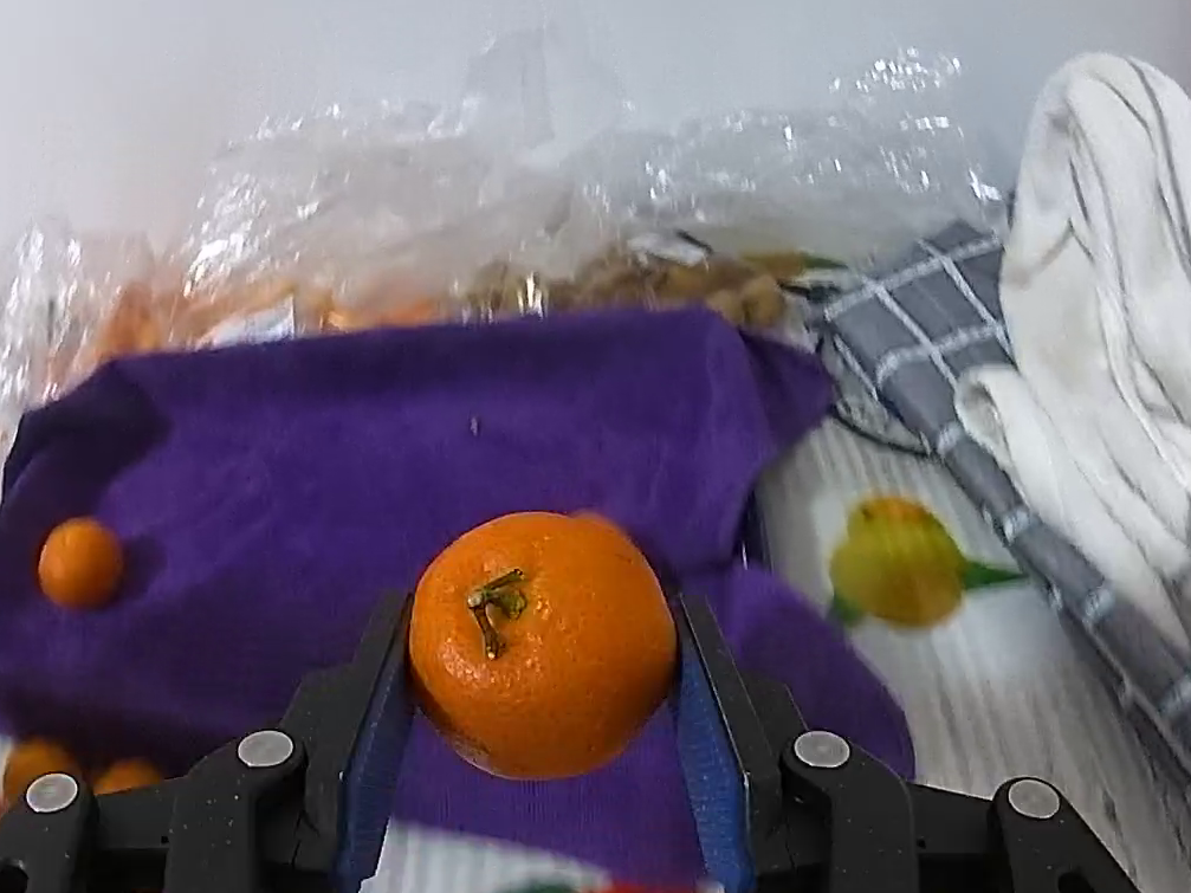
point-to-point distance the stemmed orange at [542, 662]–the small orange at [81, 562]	246 mm
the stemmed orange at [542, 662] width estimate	39 mm
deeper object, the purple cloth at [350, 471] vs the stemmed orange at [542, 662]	the purple cloth
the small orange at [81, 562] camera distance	251 mm
